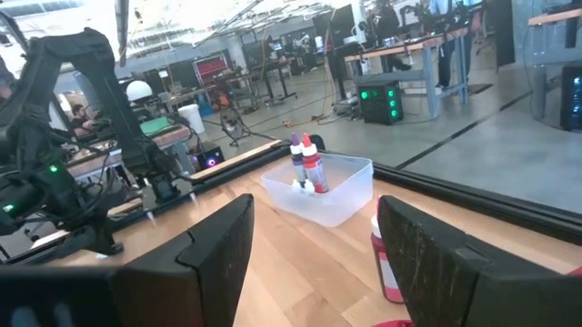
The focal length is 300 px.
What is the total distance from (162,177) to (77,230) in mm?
239

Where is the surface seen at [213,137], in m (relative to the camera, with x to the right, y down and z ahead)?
(-1.086, -0.338, 4.152)

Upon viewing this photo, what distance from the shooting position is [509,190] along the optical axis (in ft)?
5.994

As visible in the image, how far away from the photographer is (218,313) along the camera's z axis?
0.230ft

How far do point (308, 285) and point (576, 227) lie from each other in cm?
30.5

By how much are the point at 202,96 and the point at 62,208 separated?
4.326 m

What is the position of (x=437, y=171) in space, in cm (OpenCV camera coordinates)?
(114.1, 7.5, 227.0)

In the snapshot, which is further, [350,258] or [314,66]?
[314,66]

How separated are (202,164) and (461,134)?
2473 millimetres

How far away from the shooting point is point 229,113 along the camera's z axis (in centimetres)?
463.7

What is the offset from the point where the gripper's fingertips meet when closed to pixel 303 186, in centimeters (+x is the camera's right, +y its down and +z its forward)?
(1.4, 3.0, 46.2)

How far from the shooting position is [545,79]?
2.759 metres

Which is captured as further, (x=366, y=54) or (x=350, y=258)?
(x=366, y=54)

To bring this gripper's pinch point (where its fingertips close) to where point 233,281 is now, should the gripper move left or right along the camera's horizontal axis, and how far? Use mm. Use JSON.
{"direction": "left", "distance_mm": 26}

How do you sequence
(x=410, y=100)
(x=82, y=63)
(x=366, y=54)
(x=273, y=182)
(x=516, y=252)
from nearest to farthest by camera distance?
(x=516, y=252) < (x=273, y=182) < (x=82, y=63) < (x=366, y=54) < (x=410, y=100)

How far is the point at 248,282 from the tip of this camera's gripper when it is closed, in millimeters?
332

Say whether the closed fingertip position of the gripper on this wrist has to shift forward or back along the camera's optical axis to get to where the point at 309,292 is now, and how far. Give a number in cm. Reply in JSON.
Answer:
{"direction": "forward", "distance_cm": 24.6}

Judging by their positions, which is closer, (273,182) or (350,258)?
(350,258)

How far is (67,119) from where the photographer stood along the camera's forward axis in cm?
255.9

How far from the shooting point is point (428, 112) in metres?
3.508

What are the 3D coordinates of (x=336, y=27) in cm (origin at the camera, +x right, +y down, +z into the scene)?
(65.5, -188.5, 413.0)

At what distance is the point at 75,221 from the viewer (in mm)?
509

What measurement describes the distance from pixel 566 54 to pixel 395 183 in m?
3.040

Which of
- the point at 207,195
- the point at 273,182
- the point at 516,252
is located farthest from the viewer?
the point at 207,195

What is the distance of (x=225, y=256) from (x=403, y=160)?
274.6cm

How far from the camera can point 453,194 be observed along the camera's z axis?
0.437m

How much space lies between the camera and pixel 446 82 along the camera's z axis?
357.9 centimetres
